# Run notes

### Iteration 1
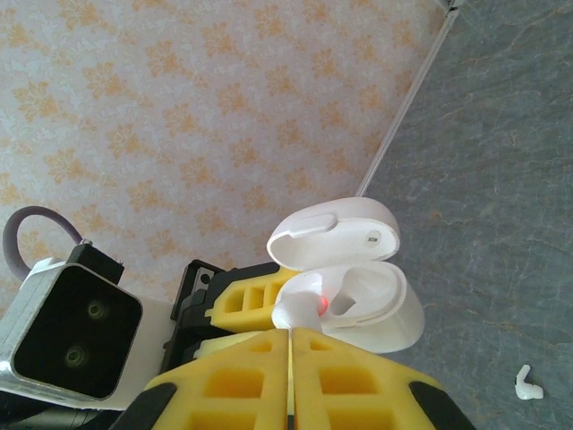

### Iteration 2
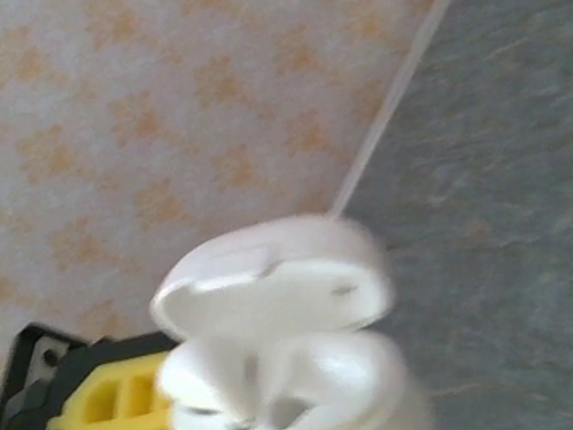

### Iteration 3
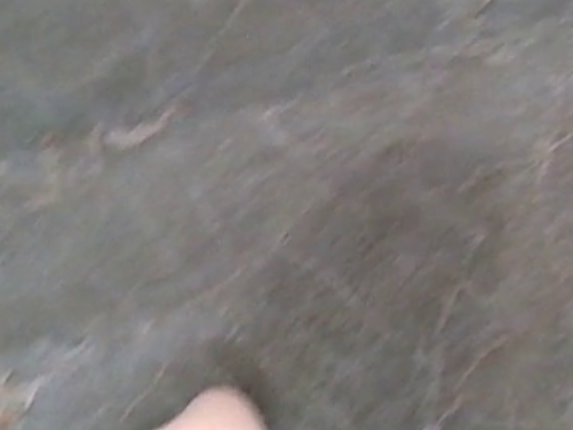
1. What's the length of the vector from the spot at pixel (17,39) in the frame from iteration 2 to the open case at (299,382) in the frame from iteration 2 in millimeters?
546 mm
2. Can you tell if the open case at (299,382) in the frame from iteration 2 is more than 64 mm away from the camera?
Yes
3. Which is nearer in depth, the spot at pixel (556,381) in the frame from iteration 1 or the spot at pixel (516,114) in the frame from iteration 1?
The spot at pixel (556,381) in the frame from iteration 1
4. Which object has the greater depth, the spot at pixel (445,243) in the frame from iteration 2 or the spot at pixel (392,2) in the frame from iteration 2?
The spot at pixel (392,2) in the frame from iteration 2
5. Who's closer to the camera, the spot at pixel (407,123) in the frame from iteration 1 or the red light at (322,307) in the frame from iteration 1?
The red light at (322,307) in the frame from iteration 1
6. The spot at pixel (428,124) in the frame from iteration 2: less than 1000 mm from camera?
Yes
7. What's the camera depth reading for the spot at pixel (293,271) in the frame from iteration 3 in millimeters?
129 mm
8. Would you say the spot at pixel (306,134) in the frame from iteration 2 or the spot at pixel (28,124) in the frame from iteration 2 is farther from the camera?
The spot at pixel (306,134) in the frame from iteration 2
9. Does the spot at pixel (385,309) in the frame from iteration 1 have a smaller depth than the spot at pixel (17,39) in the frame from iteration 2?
Yes
